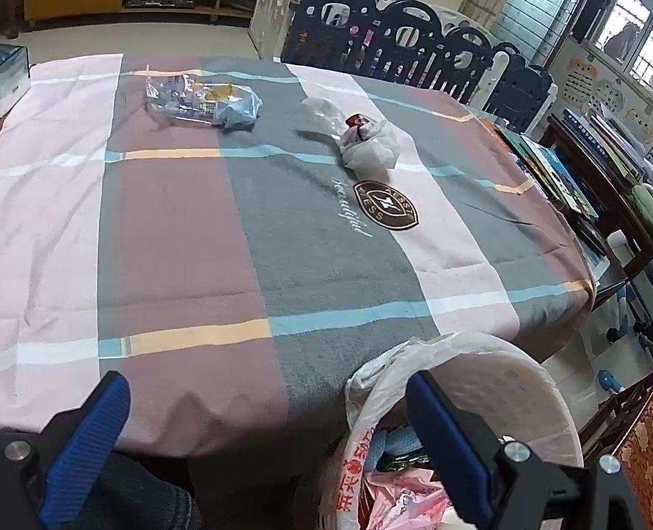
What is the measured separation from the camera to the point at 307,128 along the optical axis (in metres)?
0.46

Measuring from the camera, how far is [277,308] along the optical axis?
279mm

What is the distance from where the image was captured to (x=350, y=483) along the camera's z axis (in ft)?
0.67

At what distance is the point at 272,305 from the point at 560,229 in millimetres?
531

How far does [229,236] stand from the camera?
305 millimetres

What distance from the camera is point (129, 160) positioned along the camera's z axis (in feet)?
1.05

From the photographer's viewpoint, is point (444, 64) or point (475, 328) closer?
point (475, 328)

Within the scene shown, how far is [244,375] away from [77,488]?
177 millimetres

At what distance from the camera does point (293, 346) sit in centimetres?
26.3

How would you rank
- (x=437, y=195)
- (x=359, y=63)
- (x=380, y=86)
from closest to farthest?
(x=437, y=195)
(x=380, y=86)
(x=359, y=63)

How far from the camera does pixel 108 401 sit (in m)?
0.09

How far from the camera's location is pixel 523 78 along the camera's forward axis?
1.84m

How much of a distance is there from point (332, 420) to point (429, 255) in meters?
0.20

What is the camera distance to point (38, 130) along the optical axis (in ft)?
0.98

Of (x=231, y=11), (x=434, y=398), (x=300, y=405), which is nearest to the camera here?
(x=434, y=398)

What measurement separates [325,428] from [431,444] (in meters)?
0.20

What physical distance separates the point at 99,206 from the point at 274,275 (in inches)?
6.46

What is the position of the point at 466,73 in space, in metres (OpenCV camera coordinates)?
(0.803, -1.036, 1.745)

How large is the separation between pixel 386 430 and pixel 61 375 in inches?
12.24

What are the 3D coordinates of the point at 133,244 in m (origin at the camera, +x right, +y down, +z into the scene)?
(-0.151, -0.017, 0.265)

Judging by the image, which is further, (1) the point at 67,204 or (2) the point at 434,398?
(1) the point at 67,204

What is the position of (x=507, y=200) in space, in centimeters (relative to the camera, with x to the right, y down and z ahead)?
(29.7, -10.3, 54.7)

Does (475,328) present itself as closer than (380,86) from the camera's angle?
Yes
